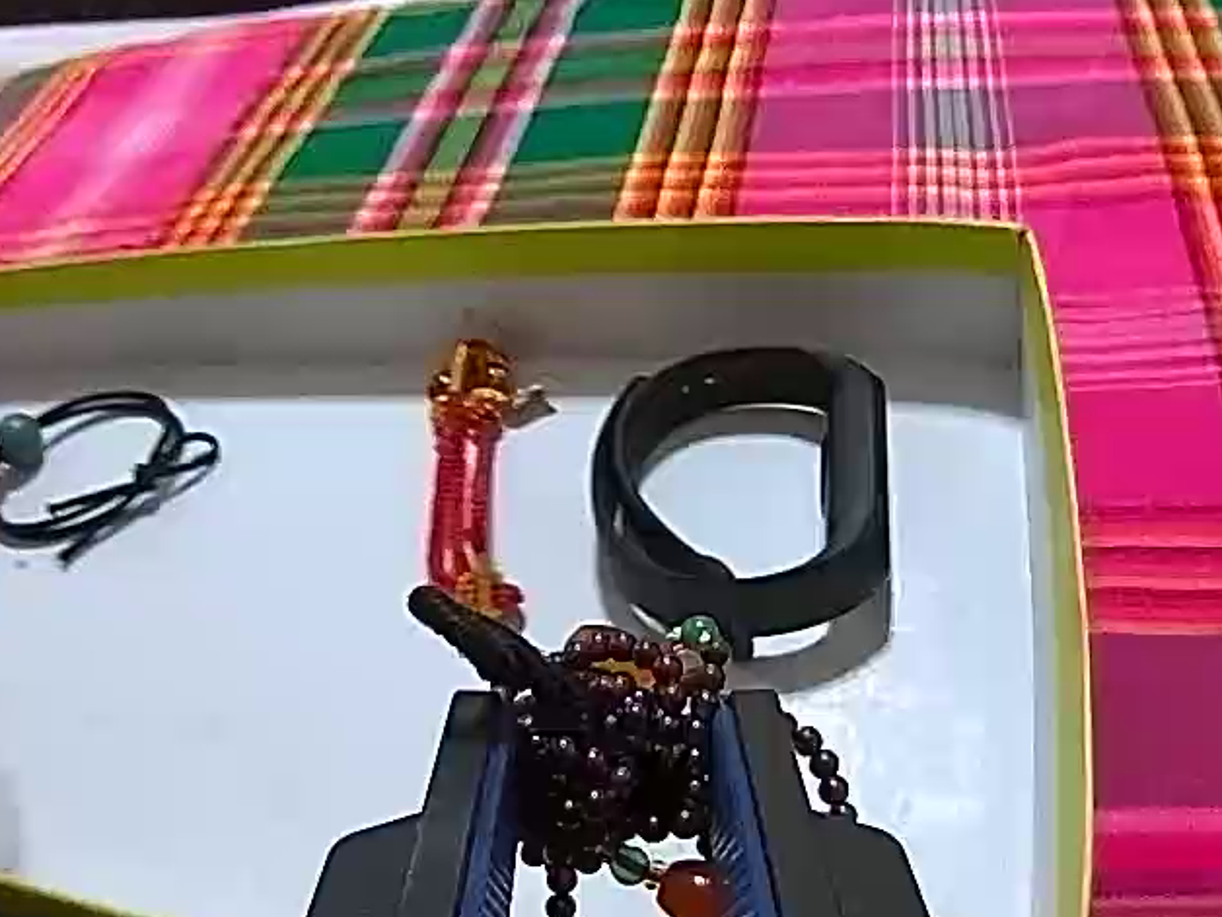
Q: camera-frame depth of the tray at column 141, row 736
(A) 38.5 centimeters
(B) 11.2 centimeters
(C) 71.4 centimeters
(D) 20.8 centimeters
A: (D) 20.8 centimeters
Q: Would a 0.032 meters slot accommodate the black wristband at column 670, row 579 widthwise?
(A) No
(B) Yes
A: (A) No
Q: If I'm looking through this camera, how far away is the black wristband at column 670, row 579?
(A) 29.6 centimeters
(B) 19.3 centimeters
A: (B) 19.3 centimeters
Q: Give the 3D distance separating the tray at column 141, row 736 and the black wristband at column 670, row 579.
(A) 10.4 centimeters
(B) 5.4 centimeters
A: (A) 10.4 centimeters
